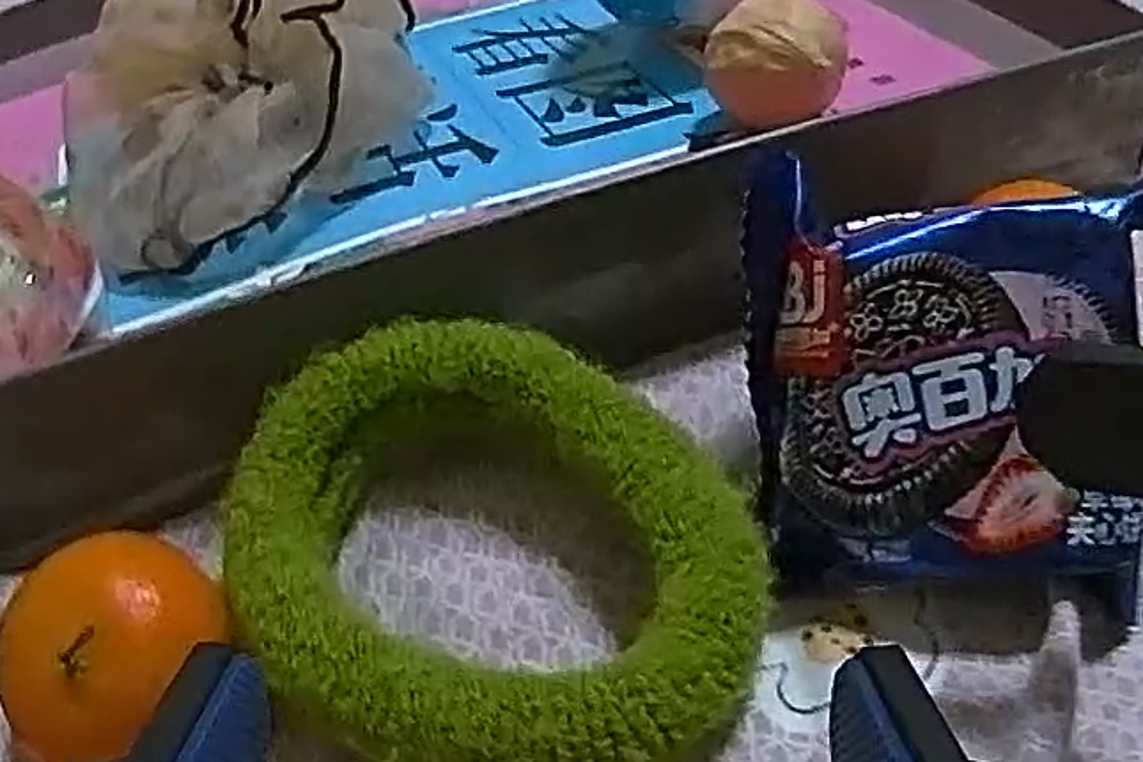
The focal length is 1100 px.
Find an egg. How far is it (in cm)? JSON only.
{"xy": [777, 55], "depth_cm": 21.9}
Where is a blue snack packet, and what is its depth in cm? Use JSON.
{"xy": [895, 335], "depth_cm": 14.6}
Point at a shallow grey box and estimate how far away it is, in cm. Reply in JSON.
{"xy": [128, 431], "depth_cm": 16.2}
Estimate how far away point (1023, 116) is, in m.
0.20
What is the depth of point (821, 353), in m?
0.15
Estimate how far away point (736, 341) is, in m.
0.20
